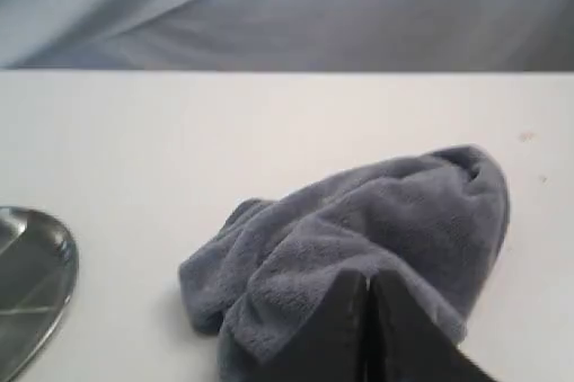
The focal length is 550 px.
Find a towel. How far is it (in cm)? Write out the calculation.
Pixel: (372, 223)
Endpoints: (183, 301), (505, 234)
Apparent size = √((505 − 183)² + (301 − 234)²) = 329 px
Physical size ≈ 26.8 cm
Distance = focal length × physical size ÷ apparent size = 550 × 26.8 ÷ 329 = 44.8 cm
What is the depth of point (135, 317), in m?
0.476
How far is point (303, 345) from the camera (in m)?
0.083
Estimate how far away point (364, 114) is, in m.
0.666
